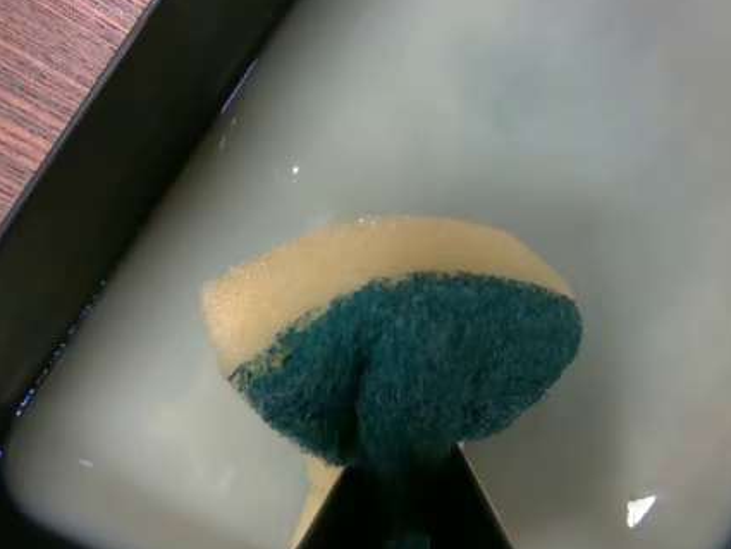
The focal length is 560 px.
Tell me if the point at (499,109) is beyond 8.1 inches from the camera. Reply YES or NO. NO.
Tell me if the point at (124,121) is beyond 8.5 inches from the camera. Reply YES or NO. NO.
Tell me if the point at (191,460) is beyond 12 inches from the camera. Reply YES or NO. NO.
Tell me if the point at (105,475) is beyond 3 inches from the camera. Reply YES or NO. YES.
